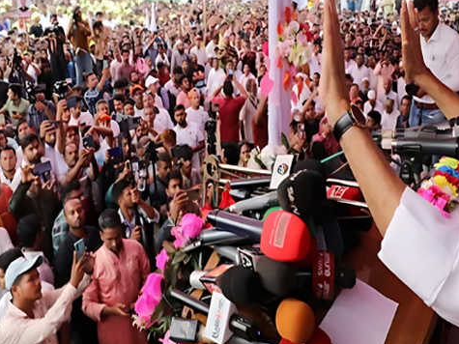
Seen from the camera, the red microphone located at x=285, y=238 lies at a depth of 1.22 metres.
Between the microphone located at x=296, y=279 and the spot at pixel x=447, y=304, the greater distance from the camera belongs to the microphone located at x=296, y=279.
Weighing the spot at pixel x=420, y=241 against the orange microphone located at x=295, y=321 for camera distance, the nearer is the spot at pixel x=420, y=241.
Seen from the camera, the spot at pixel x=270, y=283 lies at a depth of 1.24 metres.
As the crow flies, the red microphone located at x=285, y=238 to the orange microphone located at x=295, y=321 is 0.14 metres.
